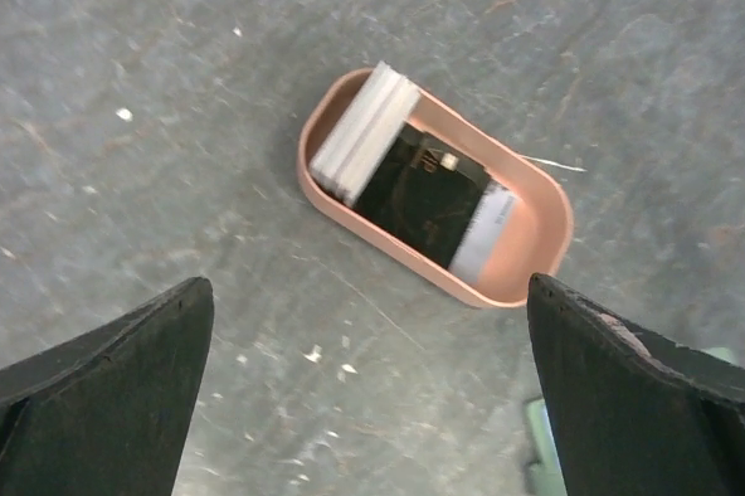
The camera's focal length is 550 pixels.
(1) The gripper tips — how far from the tan tray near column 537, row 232?
Solution: 279 millimeters
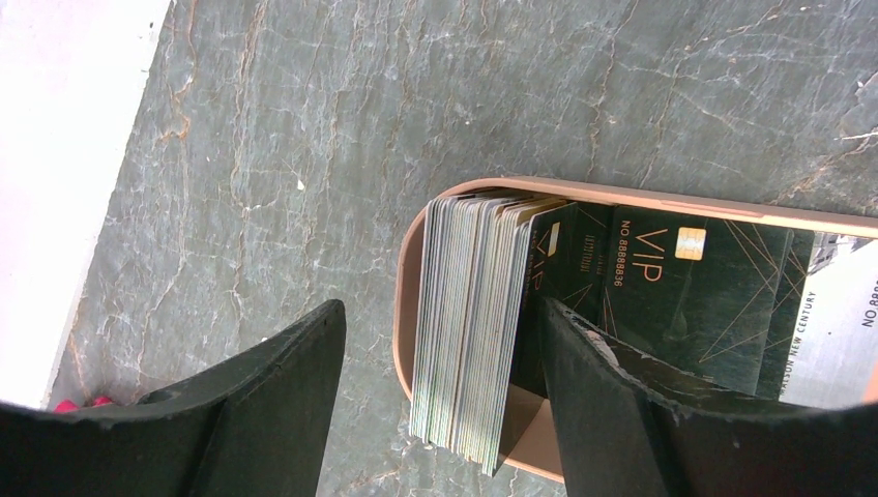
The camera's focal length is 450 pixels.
(2) The gripper tips — how far from the tan tray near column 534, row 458?
Solution: 67 millimeters
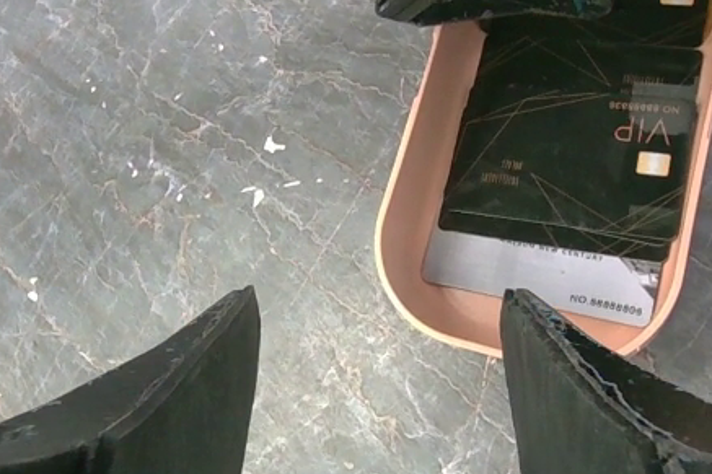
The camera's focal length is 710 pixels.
(3) The gripper tips — how far from the tan tray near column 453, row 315?
Solution: 121 millimeters
